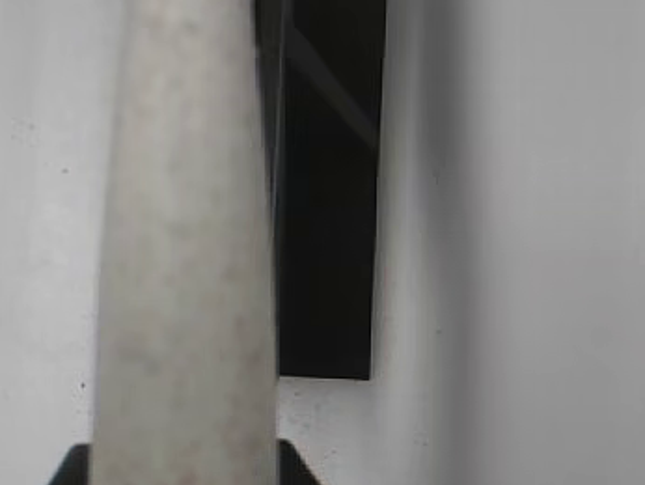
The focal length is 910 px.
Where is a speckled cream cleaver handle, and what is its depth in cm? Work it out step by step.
Location: (183, 459)
Endpoints: (99, 355), (273, 355)
Size in the image = 273 - 99 = 174 px
True size: about 1.7 cm
Depth = focal length * true size / size in the image = 910 * 1.7 / 174 = 8.9 cm
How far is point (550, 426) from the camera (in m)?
0.305
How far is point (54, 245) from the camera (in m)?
0.325
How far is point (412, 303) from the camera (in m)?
0.310
